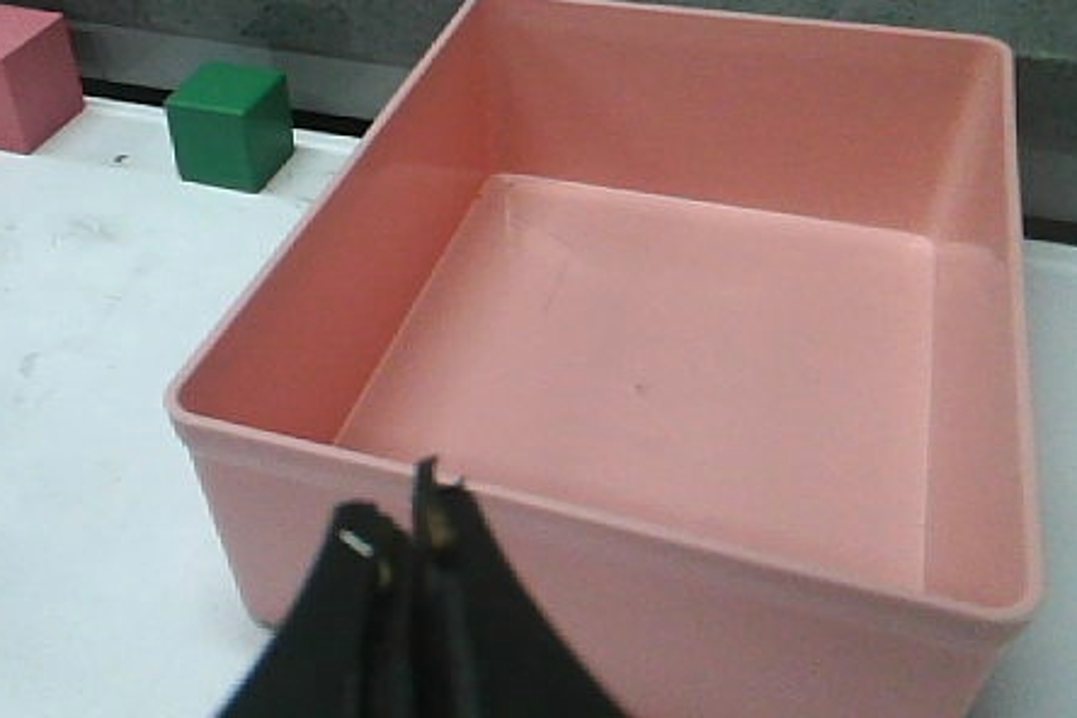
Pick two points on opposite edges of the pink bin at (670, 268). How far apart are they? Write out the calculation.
Actual size: about 23.9 cm
Edge pixels: (296, 232), (1029, 450)
Apparent size = sqrt((1029 - 296)^2 + (450 - 232)^2) = 765 px
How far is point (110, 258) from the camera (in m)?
0.60
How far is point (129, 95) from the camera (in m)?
0.73
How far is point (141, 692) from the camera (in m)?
0.40
